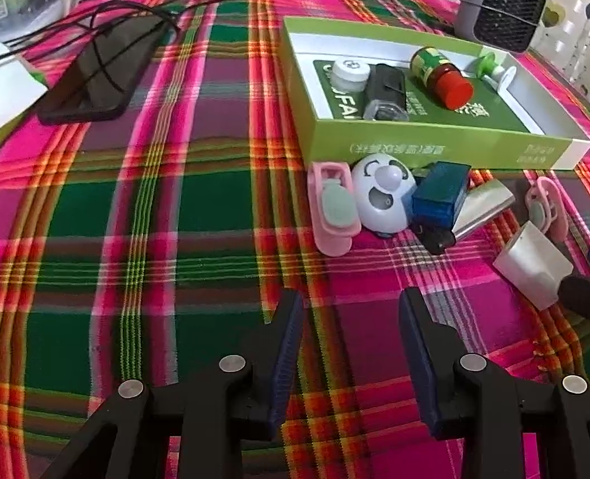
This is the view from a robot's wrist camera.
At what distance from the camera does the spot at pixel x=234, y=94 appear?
about 0.220 meters
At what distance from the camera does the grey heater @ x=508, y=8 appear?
about 0.282 meters
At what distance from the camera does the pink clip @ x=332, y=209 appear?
about 0.145 meters
